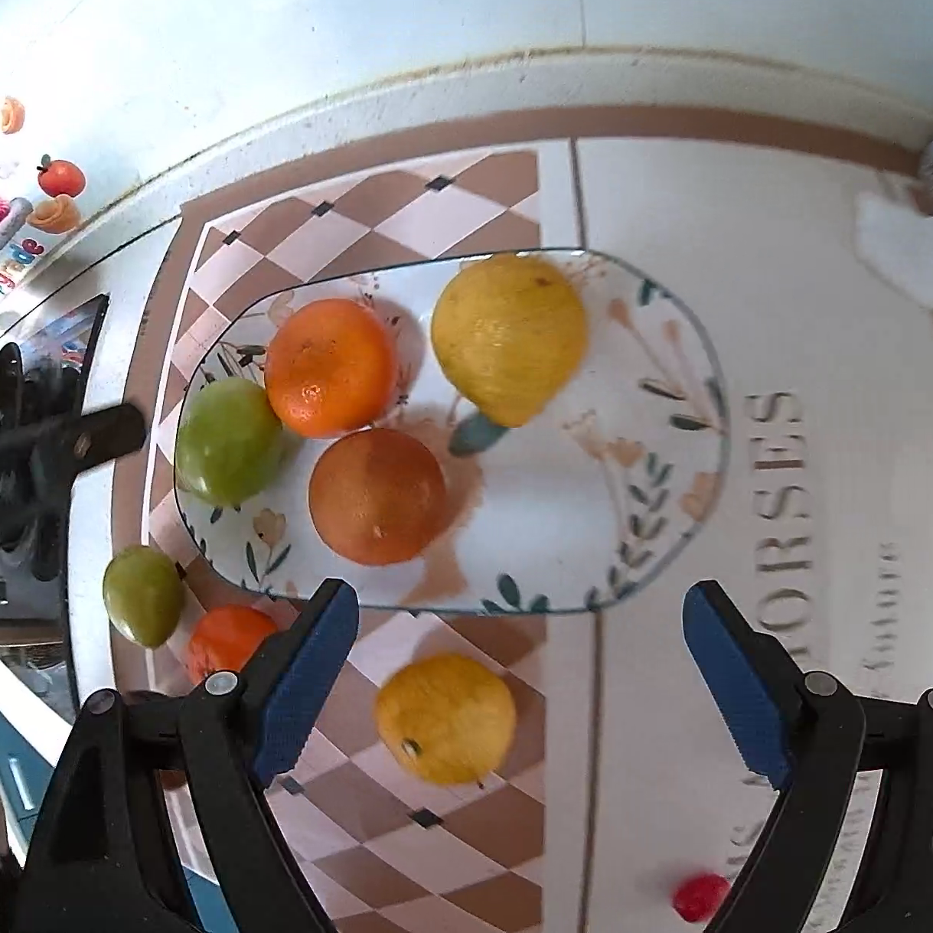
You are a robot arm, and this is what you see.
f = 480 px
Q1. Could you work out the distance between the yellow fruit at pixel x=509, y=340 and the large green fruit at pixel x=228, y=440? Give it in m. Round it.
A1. 0.13m.

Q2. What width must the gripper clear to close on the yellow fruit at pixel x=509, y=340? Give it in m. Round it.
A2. 0.06m.

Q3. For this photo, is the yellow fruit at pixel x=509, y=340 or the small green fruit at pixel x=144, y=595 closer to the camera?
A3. The yellow fruit.

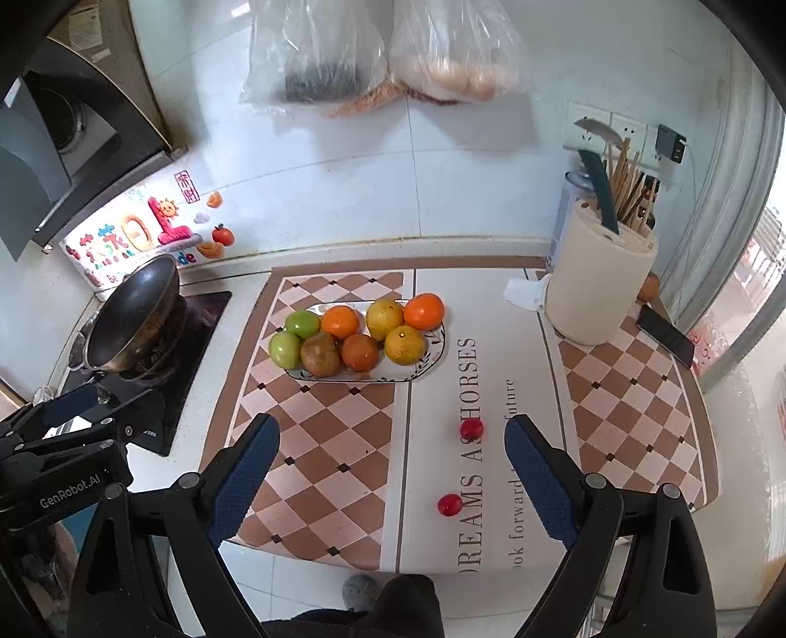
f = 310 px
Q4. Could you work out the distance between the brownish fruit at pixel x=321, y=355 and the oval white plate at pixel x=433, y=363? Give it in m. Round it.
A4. 0.16m.

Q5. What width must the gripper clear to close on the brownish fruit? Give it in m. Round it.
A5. 0.06m.

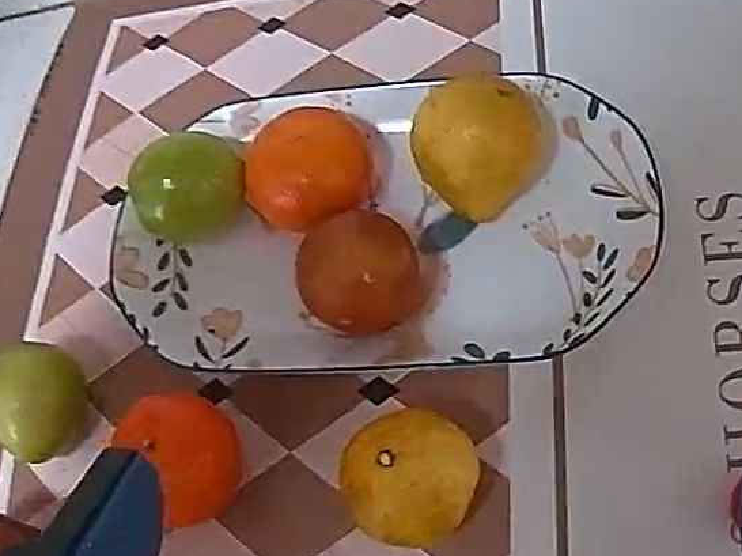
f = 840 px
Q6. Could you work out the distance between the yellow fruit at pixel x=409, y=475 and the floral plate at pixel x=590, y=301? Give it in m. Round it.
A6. 0.12m.

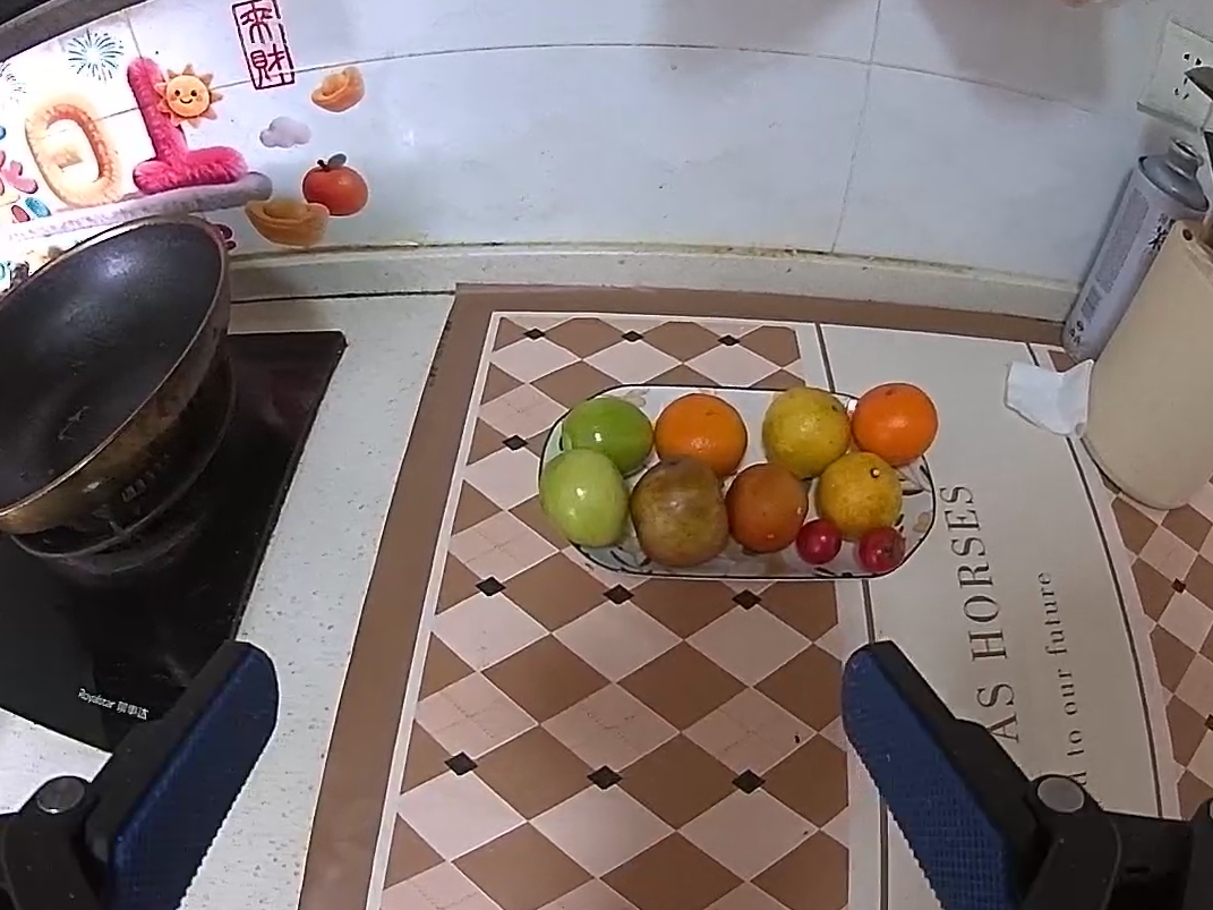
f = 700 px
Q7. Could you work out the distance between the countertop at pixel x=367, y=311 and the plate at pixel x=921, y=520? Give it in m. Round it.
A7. 0.50m.

